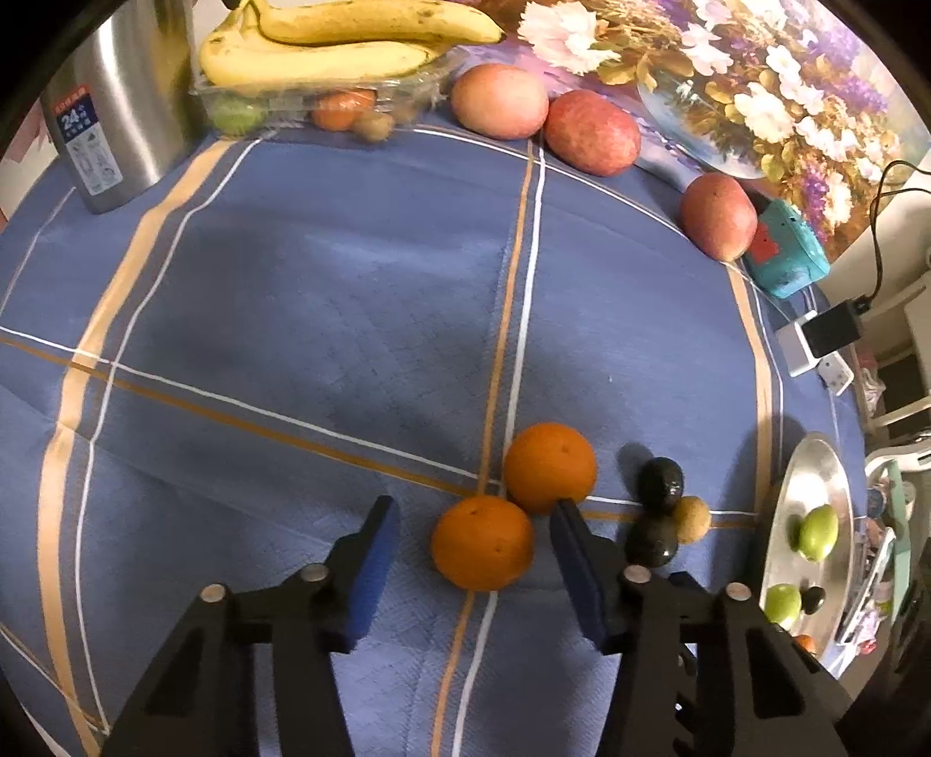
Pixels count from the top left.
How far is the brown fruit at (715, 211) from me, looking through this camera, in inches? The brown fruit at (715, 211) sits about 8.0 inches away.
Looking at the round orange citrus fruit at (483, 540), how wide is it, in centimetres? About 3.5 centimetres, judging by the image.
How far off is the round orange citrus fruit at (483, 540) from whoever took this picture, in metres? I'd estimate 0.109 metres.
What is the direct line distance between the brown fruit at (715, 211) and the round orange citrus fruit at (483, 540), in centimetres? I get 29.3 centimetres.
